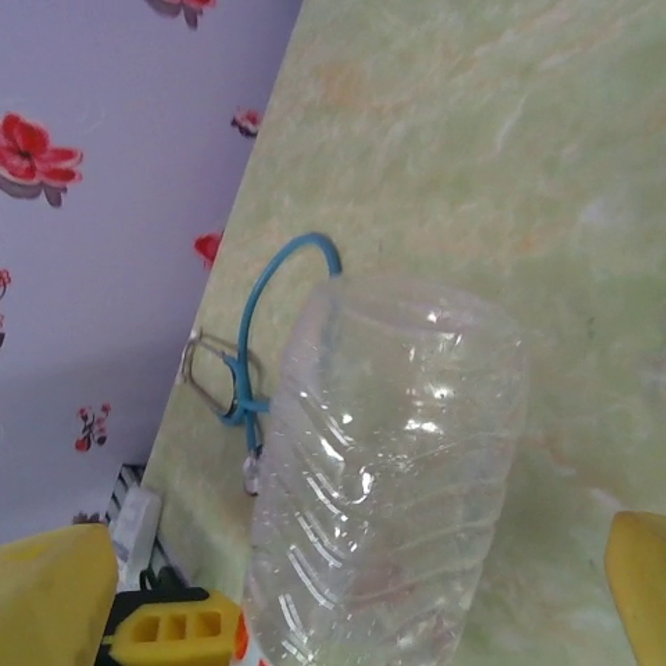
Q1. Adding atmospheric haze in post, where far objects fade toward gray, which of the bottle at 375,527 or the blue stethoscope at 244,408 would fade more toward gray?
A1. the blue stethoscope

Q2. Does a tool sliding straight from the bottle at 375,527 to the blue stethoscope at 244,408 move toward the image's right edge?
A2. no

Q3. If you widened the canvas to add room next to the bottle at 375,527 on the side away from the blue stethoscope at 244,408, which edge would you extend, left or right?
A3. right

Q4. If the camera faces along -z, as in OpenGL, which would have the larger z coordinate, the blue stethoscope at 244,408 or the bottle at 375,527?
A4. the bottle

